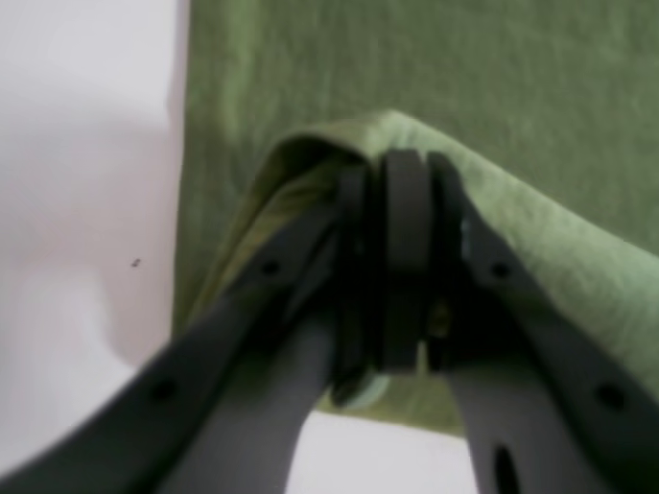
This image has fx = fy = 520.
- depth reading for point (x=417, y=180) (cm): 9.7
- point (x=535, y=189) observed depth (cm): 18.8
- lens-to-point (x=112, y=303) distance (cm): 18.8
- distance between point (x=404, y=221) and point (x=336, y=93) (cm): 11.6
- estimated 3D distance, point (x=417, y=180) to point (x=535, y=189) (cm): 11.1
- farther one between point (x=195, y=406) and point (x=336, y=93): point (x=336, y=93)
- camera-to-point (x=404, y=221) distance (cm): 9.3
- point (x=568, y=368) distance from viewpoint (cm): 6.4
